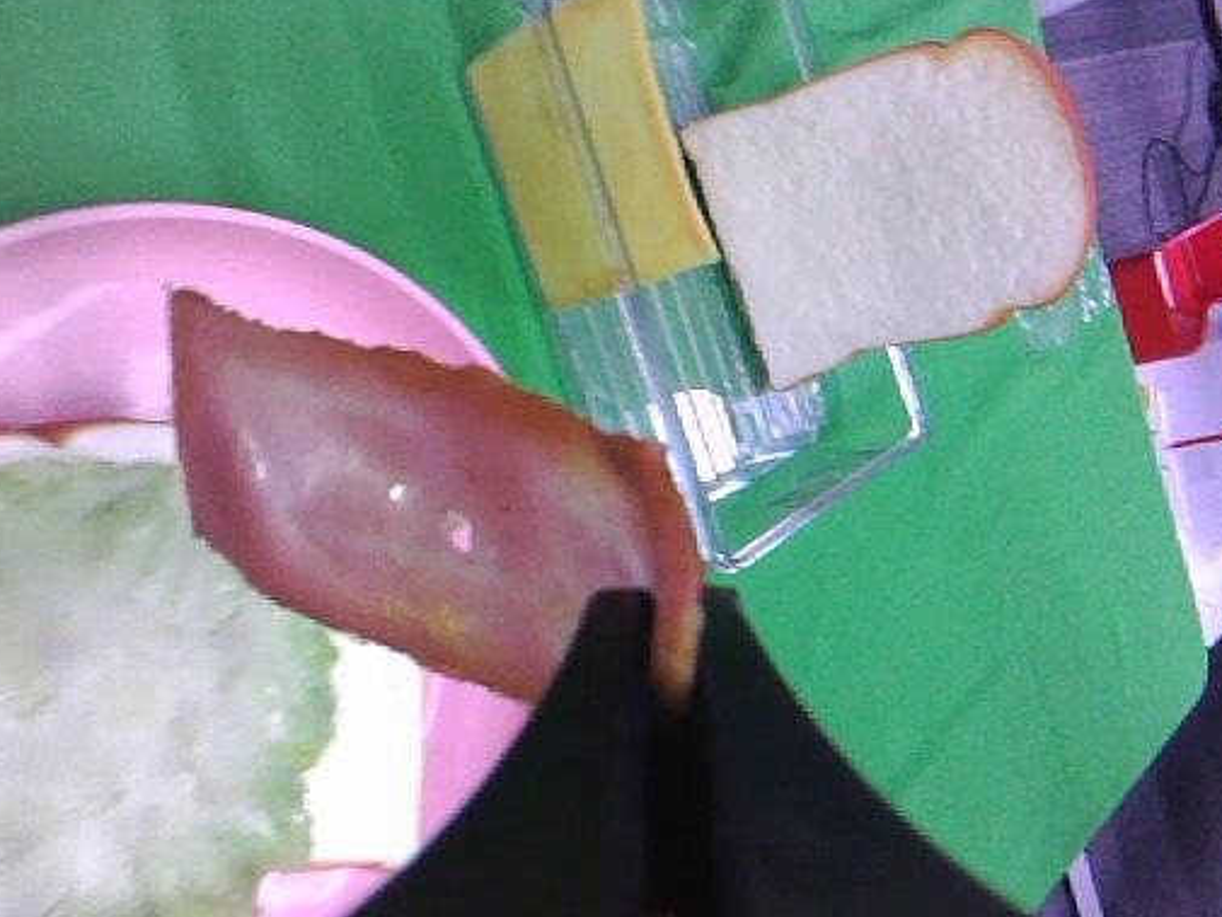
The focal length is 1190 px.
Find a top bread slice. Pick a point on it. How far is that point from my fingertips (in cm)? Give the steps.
Where the fingertips would meet: at (653, 674), depth ≈ 12.1 cm
Top bread slice: at (896, 202), depth ≈ 41.4 cm
Forward = object depth - fingertip depth = 41.4 - 12.1 = 29.3 cm
Right of the fingertips ≈ 8.4 cm
Down from the fingertips ≈ -8.7 cm
Straight-line distance = √(forward² + right² + down²) = √(29.3² + 8.4² + (-8.7)²) = 31.7 cm
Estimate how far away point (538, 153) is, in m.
0.368
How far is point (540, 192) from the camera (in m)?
0.372
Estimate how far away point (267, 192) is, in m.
0.327
